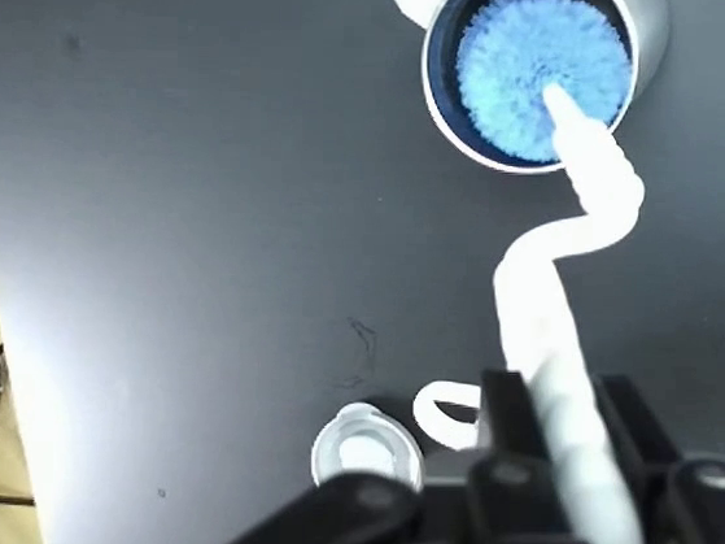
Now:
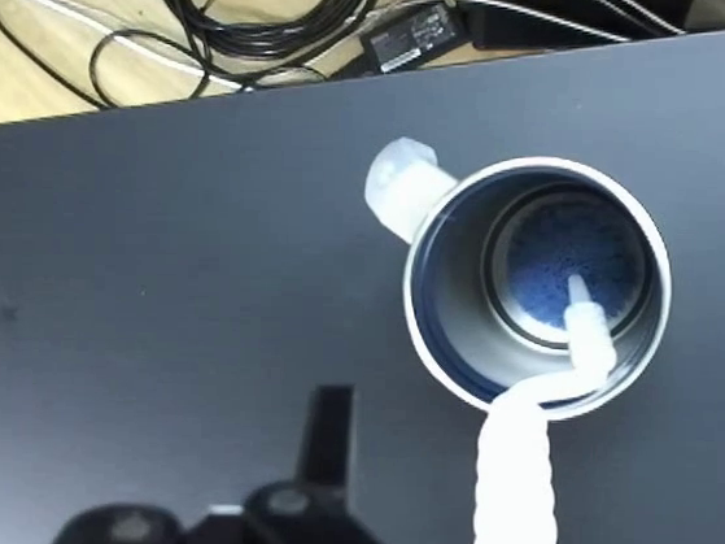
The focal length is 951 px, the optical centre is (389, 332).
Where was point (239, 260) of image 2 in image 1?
[278, 1]
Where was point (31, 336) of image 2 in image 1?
[95, 66]
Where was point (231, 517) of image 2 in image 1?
on the gripper
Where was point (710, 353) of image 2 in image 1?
[695, 106]
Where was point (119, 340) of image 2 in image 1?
[172, 72]
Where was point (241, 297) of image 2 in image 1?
[280, 37]
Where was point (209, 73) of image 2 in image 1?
out of view
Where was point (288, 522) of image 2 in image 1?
on the gripper
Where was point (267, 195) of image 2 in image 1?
out of view
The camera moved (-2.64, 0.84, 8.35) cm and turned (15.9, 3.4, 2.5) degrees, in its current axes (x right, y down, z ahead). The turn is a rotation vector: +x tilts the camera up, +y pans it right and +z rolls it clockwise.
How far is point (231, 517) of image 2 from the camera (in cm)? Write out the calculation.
Same point in image 1: it moves with the camera, so can't triangulate
Depth ~ 12.1 cm
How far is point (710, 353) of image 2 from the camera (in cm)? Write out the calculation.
Same point in image 1: (695, 106)
Lens distortion: small
With the camera's turn undone = (695, 106) rotated by (-15.9, -3.4, -2.5) degrees = (622, 364)
Disparity in x = 622 - 710 = -88 px
Pixels from centre = 622 - 389 = 233 px
Depth = (focal length * move right - pixels from centre * move ahead) / disparity = (951 * (-2.64) - 233 * 8.35) / (-88) = (-2510.64 - 1945.55) / (-88) = -4456.19 / (-88) = 50.6 cm
